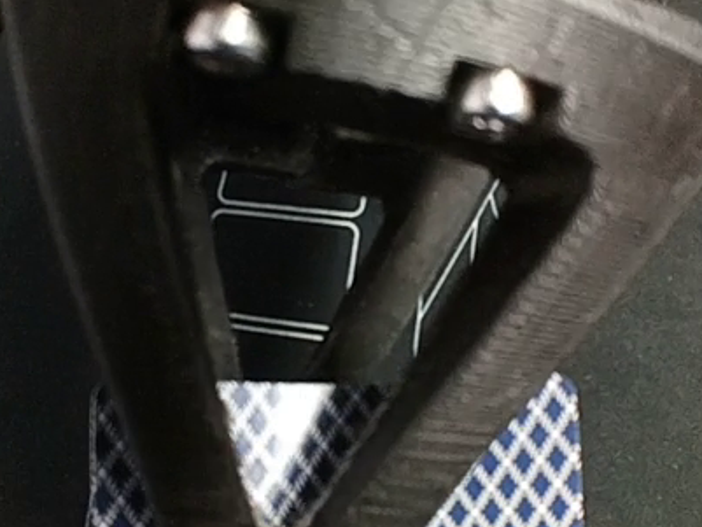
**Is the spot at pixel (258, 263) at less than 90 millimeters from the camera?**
no

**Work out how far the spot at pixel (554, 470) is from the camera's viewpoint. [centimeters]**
It's 7 centimeters away.

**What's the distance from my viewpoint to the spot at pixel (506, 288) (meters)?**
0.05 meters from the camera.

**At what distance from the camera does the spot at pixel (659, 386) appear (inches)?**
Around 6 inches.

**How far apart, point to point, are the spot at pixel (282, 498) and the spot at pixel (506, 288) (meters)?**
roughly 0.03 meters

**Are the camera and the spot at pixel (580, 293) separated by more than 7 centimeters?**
no

